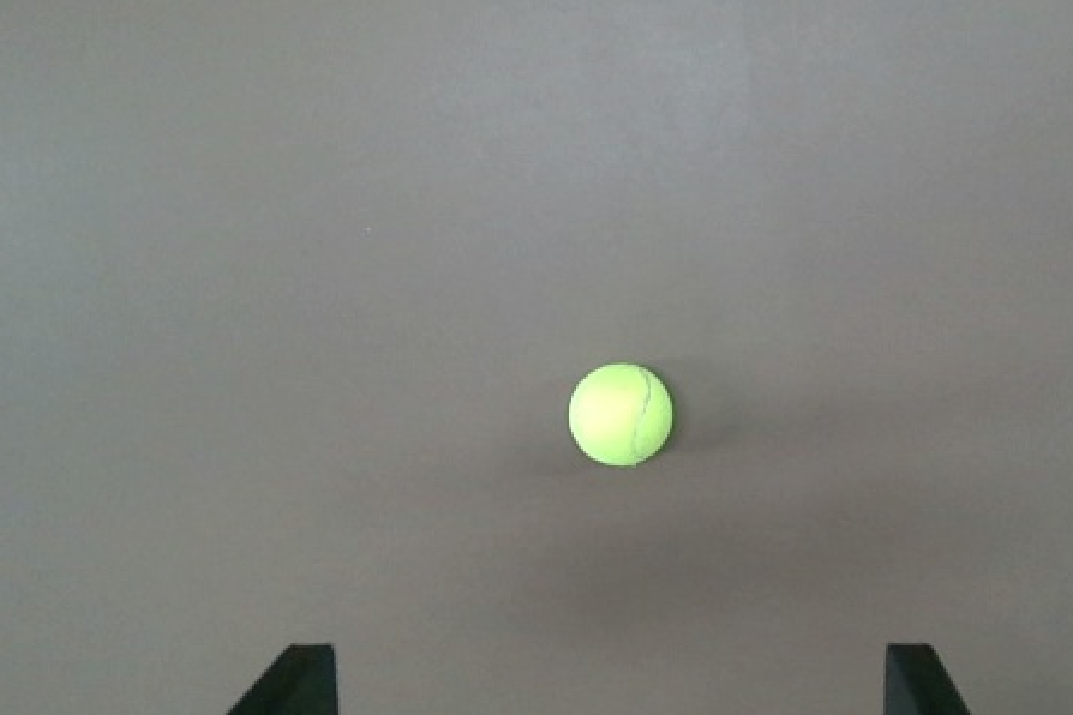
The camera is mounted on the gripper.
Width-wise, the tennis ball comes in at 0.064m.
